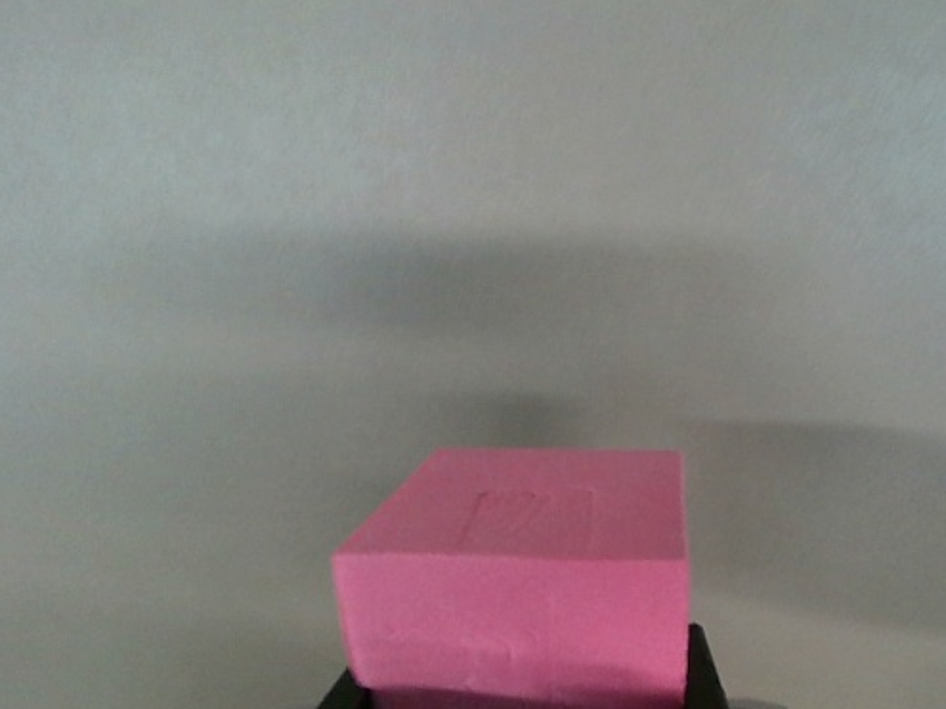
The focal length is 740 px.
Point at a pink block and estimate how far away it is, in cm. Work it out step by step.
Location: (515, 583)
Opposite edges: (346, 645), (685, 645)
Size in pixels = 685 − 346 = 339 px
True size ≈ 5.6 cm
Depth = focal length × true size / size in pixels = 740 × 5.6 / 339 = 12.2 cm
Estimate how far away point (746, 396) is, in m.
0.250
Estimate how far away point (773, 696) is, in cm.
27.2
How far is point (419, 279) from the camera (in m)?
0.266
